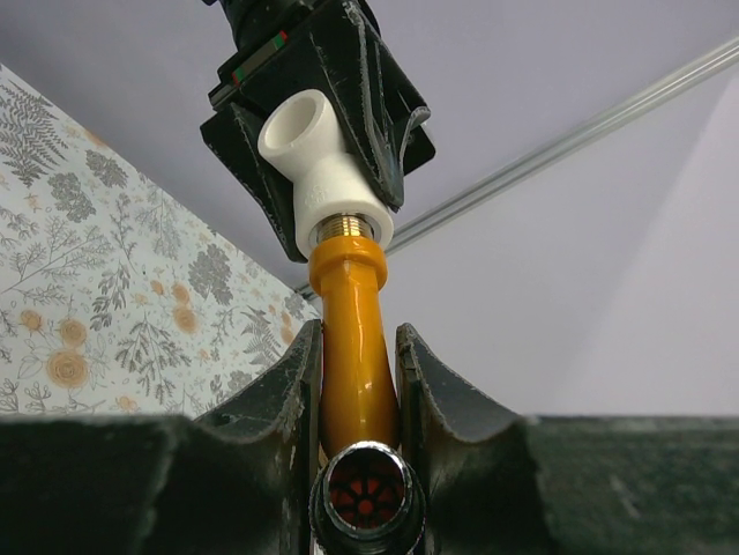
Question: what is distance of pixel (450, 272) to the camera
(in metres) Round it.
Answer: 0.85 metres

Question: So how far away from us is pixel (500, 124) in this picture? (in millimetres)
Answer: 797 millimetres

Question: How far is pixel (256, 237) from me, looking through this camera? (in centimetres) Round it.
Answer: 88 centimetres

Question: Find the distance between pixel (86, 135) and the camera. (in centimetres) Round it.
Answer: 60 centimetres

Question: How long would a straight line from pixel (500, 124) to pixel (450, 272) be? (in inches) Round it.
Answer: 11 inches

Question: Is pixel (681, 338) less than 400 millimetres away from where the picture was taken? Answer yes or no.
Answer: No

